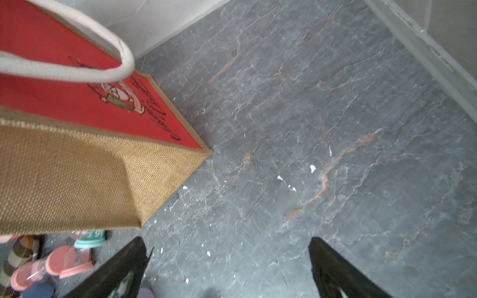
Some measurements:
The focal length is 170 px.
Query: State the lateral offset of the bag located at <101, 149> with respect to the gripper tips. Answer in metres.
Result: 0.170 metres left to line up with the bag located at <101, 149>.
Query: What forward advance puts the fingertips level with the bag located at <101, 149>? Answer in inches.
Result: It's 5.2 inches.
